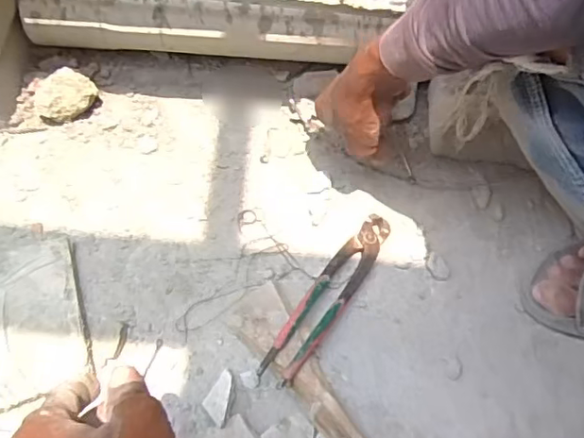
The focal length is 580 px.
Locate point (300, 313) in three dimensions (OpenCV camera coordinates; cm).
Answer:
(0.9, 9.4, 57.8)

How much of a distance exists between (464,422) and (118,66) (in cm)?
57.4

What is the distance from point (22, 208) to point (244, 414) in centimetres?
33.7

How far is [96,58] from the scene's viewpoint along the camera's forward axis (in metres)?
0.729

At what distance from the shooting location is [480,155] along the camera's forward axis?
0.678m

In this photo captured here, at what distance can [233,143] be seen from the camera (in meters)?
0.695

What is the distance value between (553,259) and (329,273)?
9.36 inches

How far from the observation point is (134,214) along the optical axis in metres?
0.652

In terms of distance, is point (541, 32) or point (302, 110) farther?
point (302, 110)

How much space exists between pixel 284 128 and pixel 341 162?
82 mm

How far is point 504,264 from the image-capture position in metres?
0.630

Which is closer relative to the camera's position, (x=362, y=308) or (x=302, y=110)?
(x=362, y=308)

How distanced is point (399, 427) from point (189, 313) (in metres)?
0.236

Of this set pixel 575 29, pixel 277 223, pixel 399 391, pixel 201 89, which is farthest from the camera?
pixel 201 89

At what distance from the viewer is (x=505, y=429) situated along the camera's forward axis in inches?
22.12

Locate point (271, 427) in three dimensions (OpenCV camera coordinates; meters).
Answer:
(-0.019, 0.195, 0.543)

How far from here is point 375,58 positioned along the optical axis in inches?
18.70

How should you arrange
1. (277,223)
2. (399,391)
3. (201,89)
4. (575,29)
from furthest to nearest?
(201,89) → (277,223) → (399,391) → (575,29)

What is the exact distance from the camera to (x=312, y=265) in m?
0.628

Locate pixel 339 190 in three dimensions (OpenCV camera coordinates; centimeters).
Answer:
(5.5, -3.3, 66.7)

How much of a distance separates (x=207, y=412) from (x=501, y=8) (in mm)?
422

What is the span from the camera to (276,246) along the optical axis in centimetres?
63.7

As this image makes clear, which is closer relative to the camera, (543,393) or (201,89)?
(543,393)
